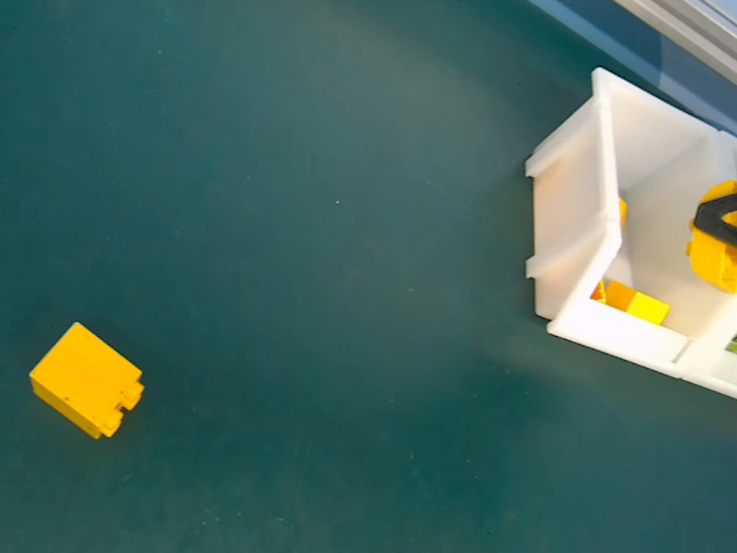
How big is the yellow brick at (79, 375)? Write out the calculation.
Real size ~ 4.2 cm
Edge pixels: (48, 351), (125, 410)
Apparent size = sqrt((125 - 48)**2 + (410 - 351)**2) = 97 px
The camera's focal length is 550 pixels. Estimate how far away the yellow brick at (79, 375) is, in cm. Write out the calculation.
Depth = focal length * real size / apparent size = 550 * 4.2 / 97 = 23.8 cm
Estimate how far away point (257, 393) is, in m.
0.309
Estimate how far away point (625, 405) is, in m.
0.402
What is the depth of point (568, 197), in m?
0.390
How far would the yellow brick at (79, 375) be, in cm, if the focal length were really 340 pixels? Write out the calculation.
Depth = focal length * real size / apparent size = 340 * 4.2 / 97 = 14.7 cm
